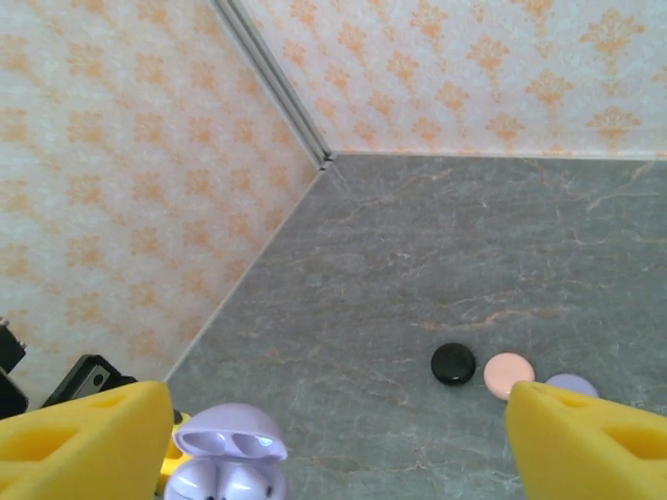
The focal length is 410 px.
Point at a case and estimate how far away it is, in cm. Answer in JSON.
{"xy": [235, 443], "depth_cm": 16.0}
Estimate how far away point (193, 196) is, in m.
0.759
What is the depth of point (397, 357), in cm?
50.9
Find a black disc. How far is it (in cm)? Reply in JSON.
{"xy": [452, 361], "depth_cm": 45.1}
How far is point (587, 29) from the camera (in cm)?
46.7
